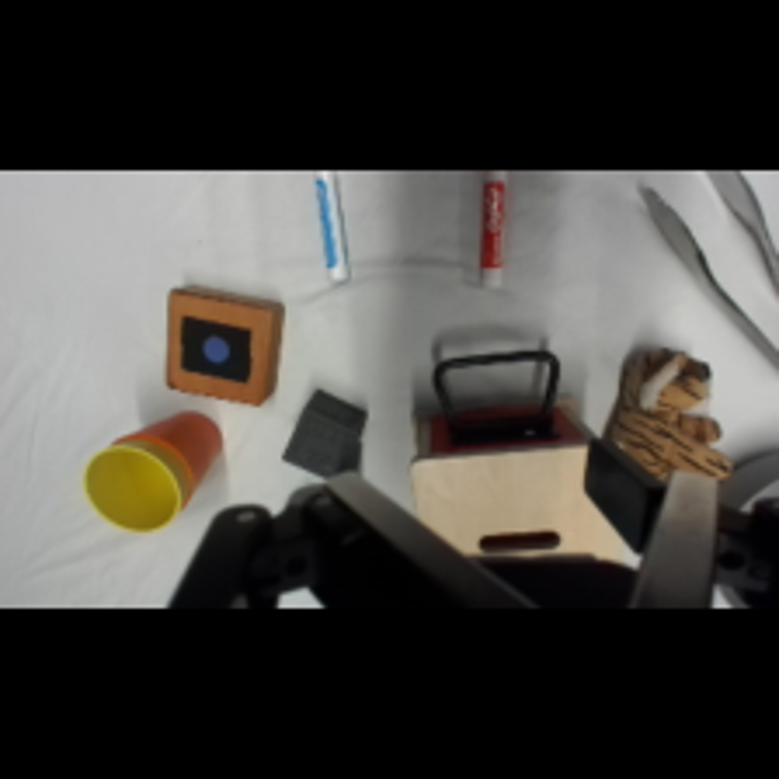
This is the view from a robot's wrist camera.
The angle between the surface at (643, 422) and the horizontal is 44°.
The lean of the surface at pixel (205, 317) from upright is 86°.
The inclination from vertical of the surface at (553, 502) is 89°.
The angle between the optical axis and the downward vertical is 17°.
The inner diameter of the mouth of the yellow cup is 7.9 cm.
